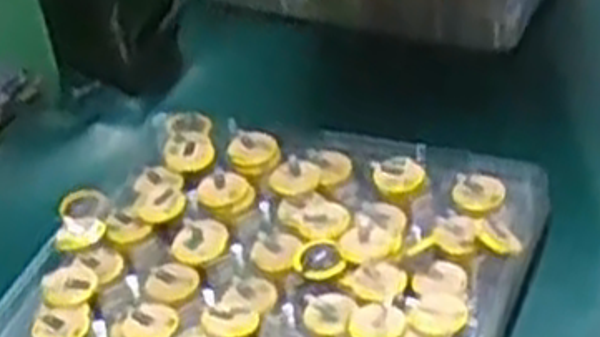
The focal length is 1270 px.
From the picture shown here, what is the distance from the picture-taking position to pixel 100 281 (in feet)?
1.529

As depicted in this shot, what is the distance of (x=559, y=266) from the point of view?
477mm

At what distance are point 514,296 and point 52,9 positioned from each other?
254 mm

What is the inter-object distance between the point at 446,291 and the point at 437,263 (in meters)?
0.017

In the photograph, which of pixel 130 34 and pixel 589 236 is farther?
pixel 130 34

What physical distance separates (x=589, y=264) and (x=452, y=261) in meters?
0.064

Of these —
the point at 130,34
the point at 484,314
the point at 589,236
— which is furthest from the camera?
the point at 130,34

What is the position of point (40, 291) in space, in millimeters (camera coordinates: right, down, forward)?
(-94, 45, 463)

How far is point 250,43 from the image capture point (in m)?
0.622

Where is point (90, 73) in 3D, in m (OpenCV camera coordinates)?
(-0.095, -0.043, 0.583)

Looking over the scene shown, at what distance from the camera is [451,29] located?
61.5cm

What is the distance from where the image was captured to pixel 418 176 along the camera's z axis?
490 millimetres

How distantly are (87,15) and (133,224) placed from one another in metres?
0.122

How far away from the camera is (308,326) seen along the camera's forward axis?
44.2 centimetres

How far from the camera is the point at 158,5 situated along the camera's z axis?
1.848 feet

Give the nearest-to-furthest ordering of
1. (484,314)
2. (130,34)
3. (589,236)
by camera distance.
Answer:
(484,314), (589,236), (130,34)

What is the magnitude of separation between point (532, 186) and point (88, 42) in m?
0.214

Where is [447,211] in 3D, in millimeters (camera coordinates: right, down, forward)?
(56, 16, 478)

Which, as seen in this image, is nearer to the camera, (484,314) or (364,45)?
(484,314)

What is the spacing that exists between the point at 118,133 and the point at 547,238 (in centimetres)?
20.4

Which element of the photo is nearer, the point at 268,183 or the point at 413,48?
the point at 268,183

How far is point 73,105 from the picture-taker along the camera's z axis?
58.5 cm

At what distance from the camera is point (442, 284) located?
440 millimetres
